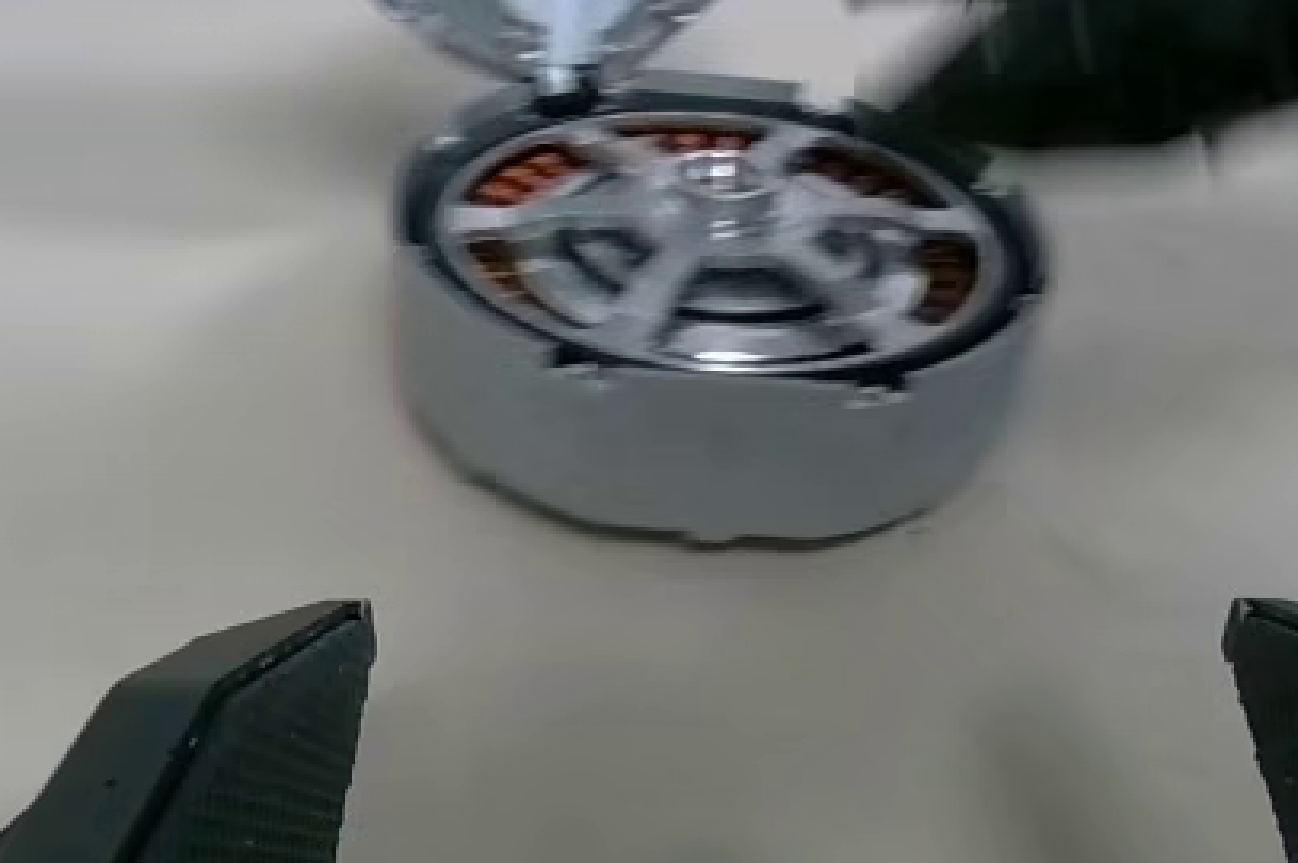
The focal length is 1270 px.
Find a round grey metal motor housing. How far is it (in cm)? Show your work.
Location: (717, 311)
Endpoints: (401, 308), (1037, 308)
Span in pixels = 1037 - 401 = 636 px
Real span ≈ 8.4 cm
Depth = focal length · real span / span in pixels = 1270 · 8.4 / 636 = 16.8 cm
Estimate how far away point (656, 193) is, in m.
0.190
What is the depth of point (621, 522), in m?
0.164
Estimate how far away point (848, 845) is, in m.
0.135
